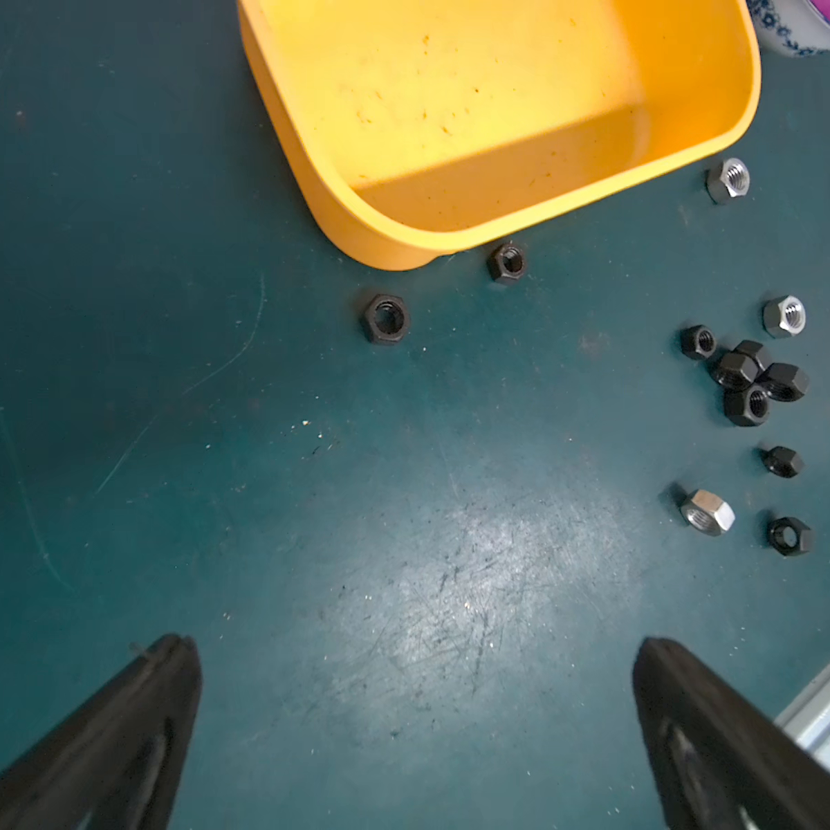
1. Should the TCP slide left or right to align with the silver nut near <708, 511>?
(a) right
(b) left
(a)
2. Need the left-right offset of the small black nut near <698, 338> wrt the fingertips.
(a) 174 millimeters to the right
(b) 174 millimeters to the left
(a)
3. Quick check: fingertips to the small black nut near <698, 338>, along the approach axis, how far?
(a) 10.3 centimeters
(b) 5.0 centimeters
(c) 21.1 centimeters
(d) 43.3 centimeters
(c)
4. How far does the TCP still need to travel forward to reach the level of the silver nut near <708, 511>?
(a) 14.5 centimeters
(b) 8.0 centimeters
(a)
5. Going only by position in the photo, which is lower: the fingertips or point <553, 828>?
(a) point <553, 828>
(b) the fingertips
(a)
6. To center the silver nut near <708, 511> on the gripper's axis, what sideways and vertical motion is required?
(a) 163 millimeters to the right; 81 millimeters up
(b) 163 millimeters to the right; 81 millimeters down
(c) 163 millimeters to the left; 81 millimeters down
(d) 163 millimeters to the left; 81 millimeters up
(b)
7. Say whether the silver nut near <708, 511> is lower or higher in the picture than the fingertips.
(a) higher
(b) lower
(a)
